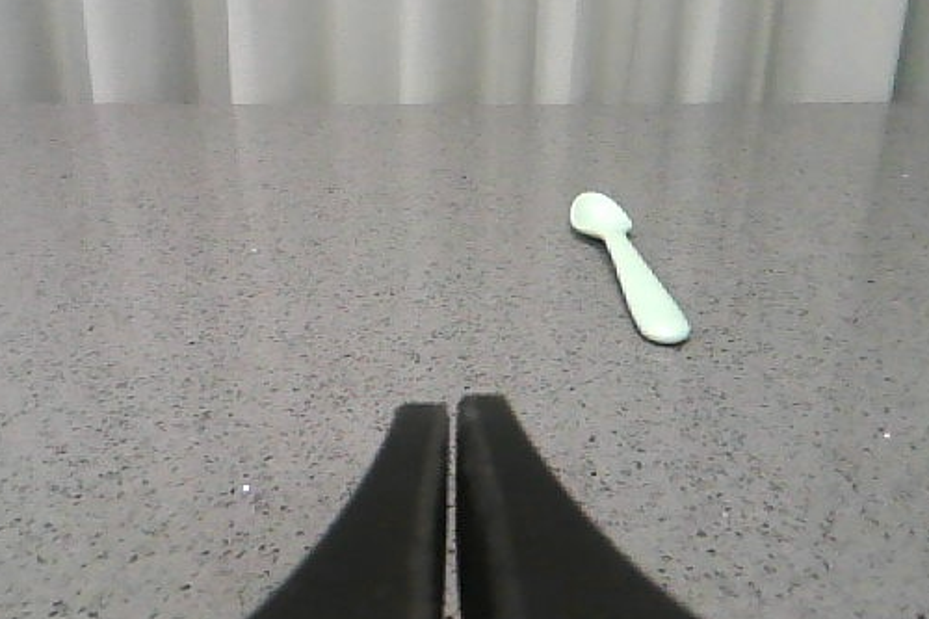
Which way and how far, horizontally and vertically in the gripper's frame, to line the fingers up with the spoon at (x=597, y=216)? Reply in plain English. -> To center the spoon at (x=597, y=216) on the tool axis, the gripper moves 9 centimeters to the right and 11 centimeters down.
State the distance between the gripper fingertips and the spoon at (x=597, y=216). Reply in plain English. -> The Euclidean distance from the gripper fingertips to the spoon at (x=597, y=216) is 40 centimeters.
